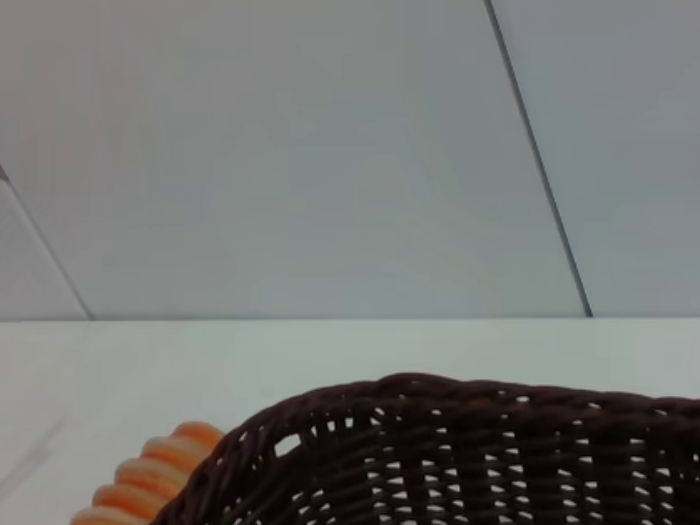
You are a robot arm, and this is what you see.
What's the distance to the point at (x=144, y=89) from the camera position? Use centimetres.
About 51.5 centimetres.

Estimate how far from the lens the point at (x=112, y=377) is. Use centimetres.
About 60.1 centimetres.

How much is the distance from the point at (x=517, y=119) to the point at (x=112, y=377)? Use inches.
About 12.0 inches.

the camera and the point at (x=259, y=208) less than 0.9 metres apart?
Yes.

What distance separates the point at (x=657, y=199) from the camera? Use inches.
About 16.1 inches.

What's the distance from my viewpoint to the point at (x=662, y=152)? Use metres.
About 0.393 metres.

